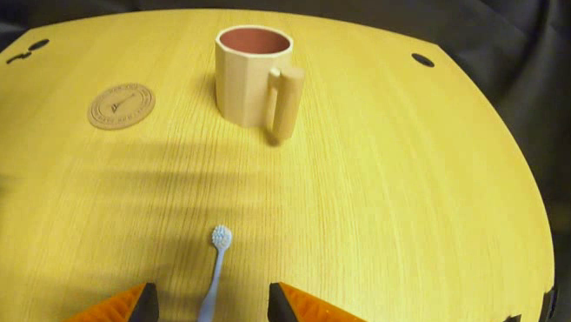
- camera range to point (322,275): 210 millimeters
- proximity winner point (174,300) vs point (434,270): point (174,300)
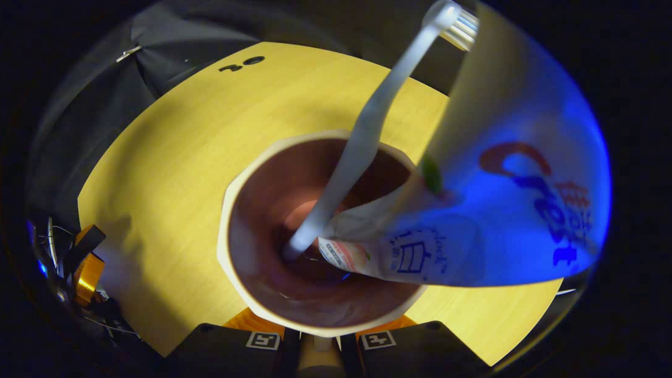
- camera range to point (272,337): 55 millimeters
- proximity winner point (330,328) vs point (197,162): point (330,328)
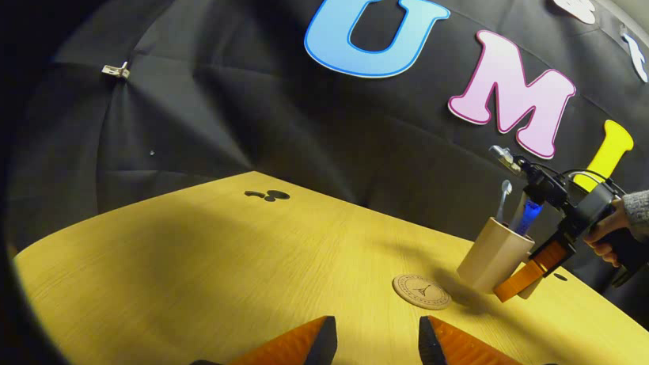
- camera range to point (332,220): 515 millimeters
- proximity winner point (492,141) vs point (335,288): point (335,288)
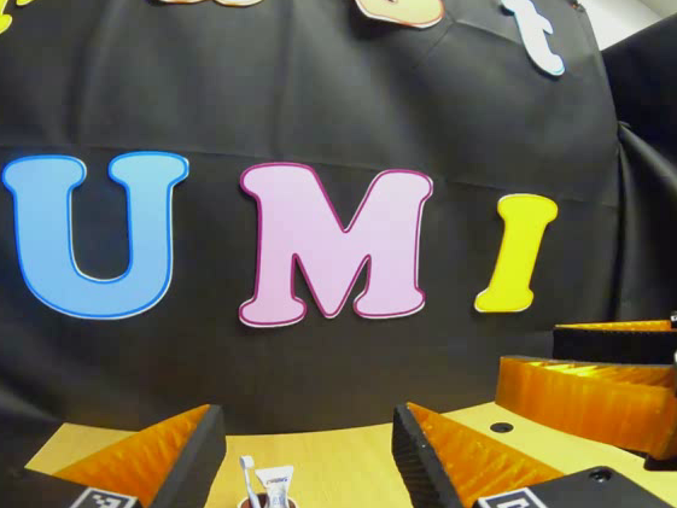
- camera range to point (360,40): 667 millimeters
